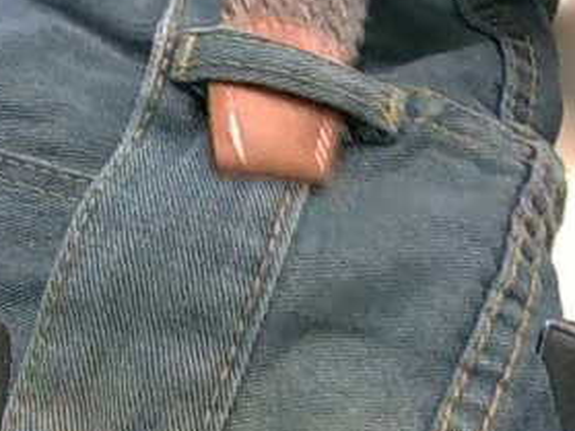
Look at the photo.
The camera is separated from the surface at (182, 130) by 8 in.
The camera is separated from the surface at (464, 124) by 9 in.
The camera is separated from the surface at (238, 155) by 8 in.
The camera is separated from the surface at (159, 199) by 8 in.
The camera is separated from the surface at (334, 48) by 9 in.
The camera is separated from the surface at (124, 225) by 7 in.
